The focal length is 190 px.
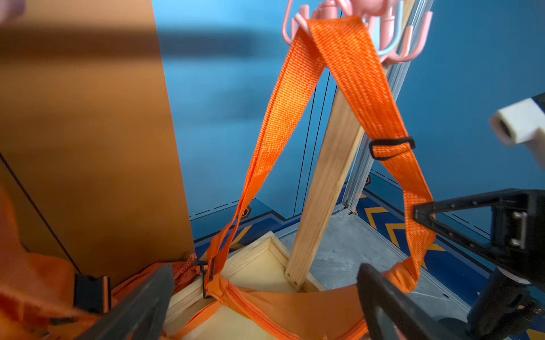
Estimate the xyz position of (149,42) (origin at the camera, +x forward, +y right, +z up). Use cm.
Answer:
(26.4, -16.2, 16.1)

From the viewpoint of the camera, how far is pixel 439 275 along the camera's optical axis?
0.557m

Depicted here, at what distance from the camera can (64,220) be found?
0.306 m

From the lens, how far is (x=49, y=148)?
258mm

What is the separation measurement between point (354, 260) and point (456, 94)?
0.470m

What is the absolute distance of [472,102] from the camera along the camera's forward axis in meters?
0.437

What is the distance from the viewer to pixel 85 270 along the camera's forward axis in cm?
36.1

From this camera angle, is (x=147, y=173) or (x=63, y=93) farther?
(x=147, y=173)

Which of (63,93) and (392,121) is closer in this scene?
(392,121)

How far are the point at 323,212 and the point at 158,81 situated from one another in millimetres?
326

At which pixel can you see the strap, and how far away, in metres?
(350, 76), 0.135 metres

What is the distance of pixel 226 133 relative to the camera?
0.386 metres

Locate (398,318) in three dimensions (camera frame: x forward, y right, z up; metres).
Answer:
(0.070, 0.049, -0.052)

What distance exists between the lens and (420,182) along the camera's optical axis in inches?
7.14

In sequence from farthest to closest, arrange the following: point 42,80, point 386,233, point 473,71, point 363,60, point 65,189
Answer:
point 386,233 > point 473,71 > point 65,189 > point 42,80 > point 363,60

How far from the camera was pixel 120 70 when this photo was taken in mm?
261

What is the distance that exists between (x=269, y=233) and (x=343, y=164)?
1.058 feet

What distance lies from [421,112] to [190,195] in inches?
24.90
